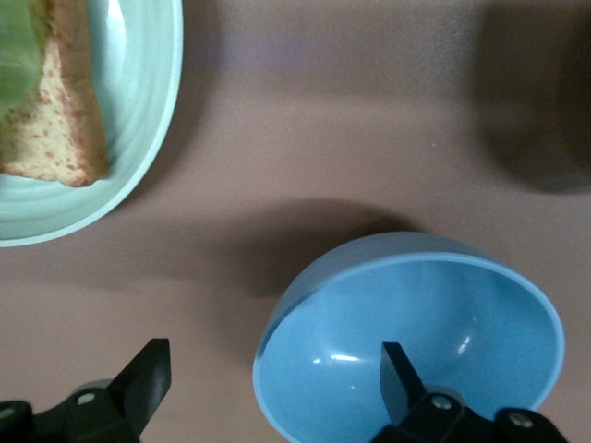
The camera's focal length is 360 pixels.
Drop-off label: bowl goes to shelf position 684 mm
Operator: What's the depth to the point at pixel 138,110, in inches?
Robot: 6 inches.
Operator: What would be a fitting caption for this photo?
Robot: A robot gripper's view of a blue bowl and a mint-green dish holding bread on a plain surface.
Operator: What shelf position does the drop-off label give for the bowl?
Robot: 684 mm
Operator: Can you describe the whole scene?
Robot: A glossy blue bowl sits tilted at the lower right of a plain pinkish-beige surface, with black gripper fingers at the bottom edge. At the upper left, a mint-green dish holds a slice of bread with something green on it. Soft shadows fall across the surface, including a dark one at the upper right.
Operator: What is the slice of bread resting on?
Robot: The slice of bread is resting on a round mint-green dish.
